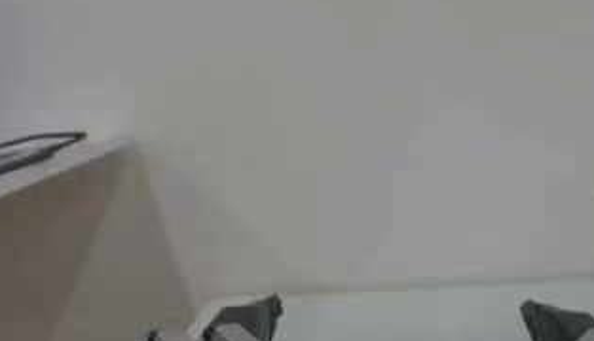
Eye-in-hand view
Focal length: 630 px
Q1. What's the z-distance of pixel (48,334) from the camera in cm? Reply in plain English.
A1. Pixel (48,334) sits about 82.2 centimeters away.

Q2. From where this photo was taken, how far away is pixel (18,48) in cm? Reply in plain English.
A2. Approximately 75.2 centimeters.

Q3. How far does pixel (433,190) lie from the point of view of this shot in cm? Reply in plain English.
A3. Roughly 69.2 centimeters from the viewpoint.

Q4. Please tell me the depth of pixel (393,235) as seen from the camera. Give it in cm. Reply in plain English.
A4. It's 71.2 centimeters away.

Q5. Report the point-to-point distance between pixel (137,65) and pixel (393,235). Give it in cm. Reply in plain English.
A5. Just about 34.8 centimeters.

